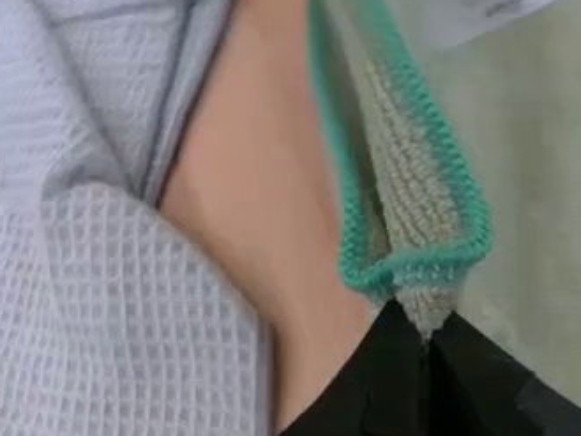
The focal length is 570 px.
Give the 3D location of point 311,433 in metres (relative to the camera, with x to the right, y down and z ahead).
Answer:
(0.002, 0.023, 0.060)

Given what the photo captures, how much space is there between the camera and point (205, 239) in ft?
0.76

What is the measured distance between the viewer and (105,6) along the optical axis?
0.958 ft

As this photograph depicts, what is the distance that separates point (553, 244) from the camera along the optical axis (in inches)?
6.16

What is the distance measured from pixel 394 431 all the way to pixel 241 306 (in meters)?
0.15

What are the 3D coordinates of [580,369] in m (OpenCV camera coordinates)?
(0.078, 0.041, 0.145)

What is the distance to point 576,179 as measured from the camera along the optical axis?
6.32 inches

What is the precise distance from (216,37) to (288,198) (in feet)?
0.29

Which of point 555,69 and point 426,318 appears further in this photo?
point 555,69

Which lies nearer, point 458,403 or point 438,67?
point 458,403

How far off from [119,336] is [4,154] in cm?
11.5

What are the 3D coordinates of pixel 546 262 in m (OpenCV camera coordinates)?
(0.073, 0.013, 0.156)

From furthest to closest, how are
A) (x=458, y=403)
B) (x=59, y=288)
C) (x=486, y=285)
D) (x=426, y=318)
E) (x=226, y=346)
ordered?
(x=59, y=288), (x=226, y=346), (x=486, y=285), (x=426, y=318), (x=458, y=403)

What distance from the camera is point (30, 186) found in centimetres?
25.3

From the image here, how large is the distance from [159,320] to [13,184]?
0.363ft

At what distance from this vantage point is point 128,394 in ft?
0.72

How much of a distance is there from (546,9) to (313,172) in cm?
9.7

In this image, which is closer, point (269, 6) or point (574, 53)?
point (574, 53)

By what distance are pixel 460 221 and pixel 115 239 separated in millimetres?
150

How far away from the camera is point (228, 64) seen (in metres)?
0.25

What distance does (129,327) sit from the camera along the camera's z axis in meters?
0.22

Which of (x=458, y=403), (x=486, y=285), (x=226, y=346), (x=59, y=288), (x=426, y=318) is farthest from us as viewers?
(x=59, y=288)

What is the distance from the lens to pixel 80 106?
0.26 m
